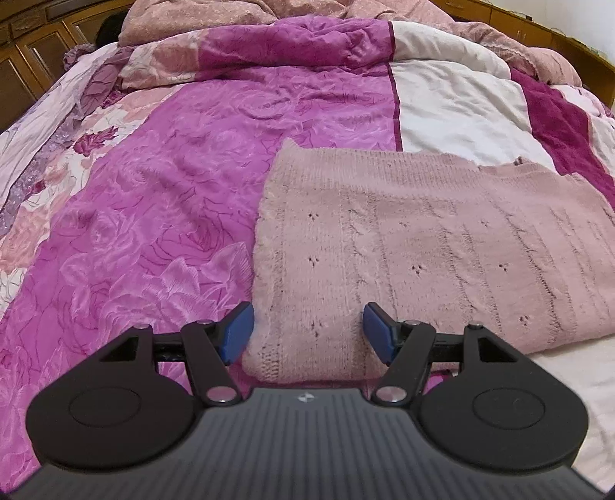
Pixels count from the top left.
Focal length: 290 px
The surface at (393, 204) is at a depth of 0.246 metres.
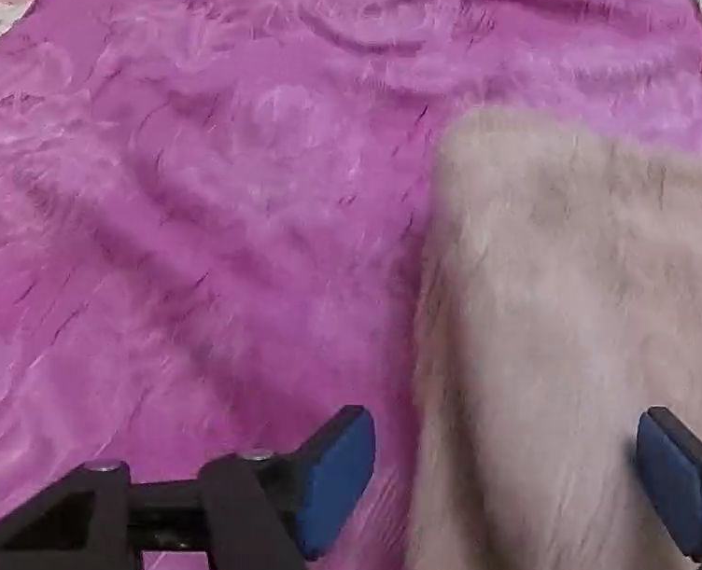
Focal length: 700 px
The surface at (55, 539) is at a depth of 0.088 metres.
